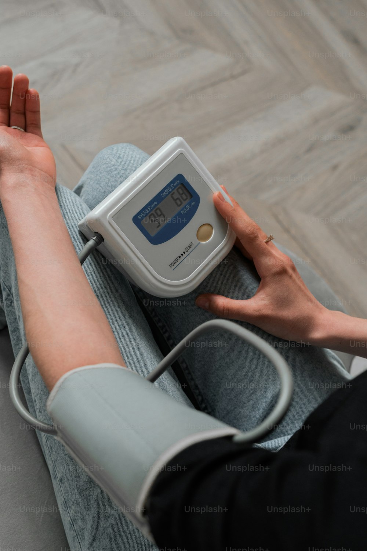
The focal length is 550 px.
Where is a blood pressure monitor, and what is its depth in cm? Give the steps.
Pixel: (164, 223)
Edge pixels: (149, 292), (181, 138)
Apparent size = sqrt((181 - 149)^2 + (292 - 138)^2) = 157 px
Actual size: about 14.1 cm
Depth = focal length * actual size / apparent size = 550 * 14.1 / 157 = 49.4 cm
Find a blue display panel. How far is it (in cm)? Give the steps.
Pixel: (168, 211)
Edge pixels: (145, 236), (191, 186)
Apparent size = sqrt((191 - 145)^2 + (236 - 186)^2) = 68 px
Actual size: about 6.2 cm
Depth = focal length * actual size / apparent size = 550 * 6.2 / 68 = 50.1 cm
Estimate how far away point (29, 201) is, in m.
0.472
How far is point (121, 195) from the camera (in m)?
0.468
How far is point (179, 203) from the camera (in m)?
0.501
